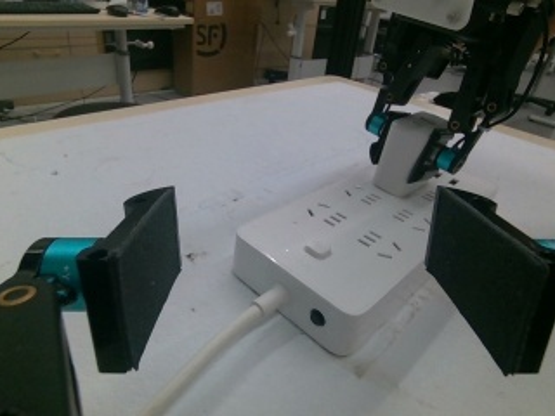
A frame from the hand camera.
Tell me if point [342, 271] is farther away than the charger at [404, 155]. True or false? false
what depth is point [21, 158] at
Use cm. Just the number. 31.7
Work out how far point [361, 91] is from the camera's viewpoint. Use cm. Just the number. 64.2
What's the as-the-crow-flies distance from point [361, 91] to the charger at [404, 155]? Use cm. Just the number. 42.1
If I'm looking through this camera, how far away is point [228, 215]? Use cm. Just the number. 27.9
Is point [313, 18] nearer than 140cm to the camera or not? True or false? false
